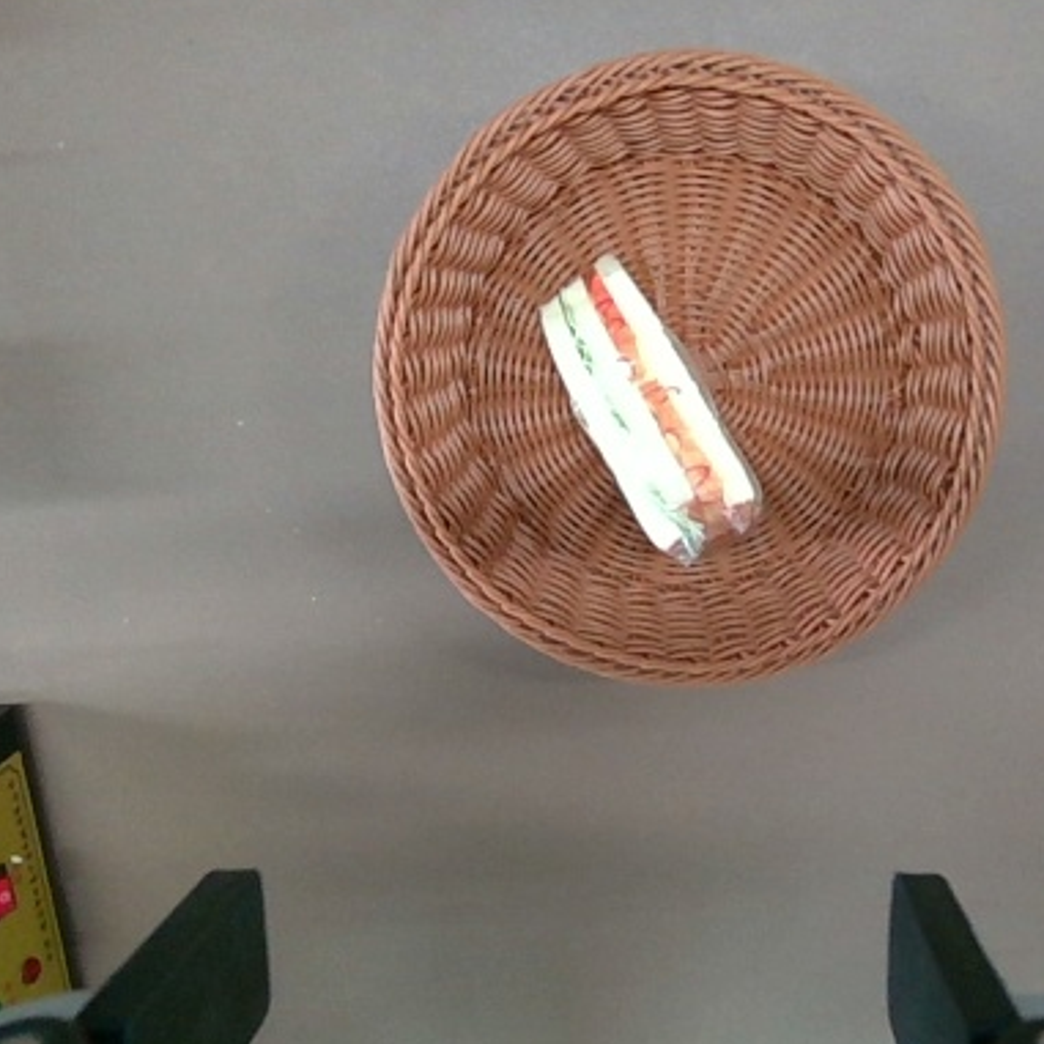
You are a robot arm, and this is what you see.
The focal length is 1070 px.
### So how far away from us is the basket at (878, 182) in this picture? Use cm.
48.7 cm.

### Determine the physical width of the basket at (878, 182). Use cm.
29.3 cm.

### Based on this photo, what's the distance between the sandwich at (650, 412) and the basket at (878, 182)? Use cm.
15.4 cm.

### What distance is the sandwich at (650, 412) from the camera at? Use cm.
45.7 cm.

